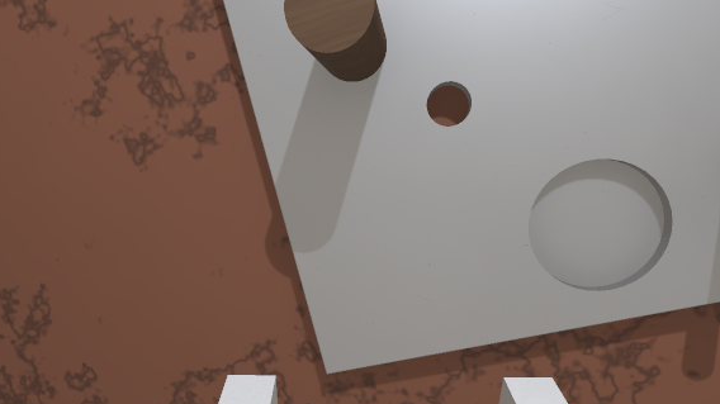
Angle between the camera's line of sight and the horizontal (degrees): 82 deg
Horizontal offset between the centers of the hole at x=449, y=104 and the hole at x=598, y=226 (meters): 0.071 meters
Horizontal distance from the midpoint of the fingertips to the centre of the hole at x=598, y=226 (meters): 0.076 meters
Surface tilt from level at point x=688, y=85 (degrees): 0 deg
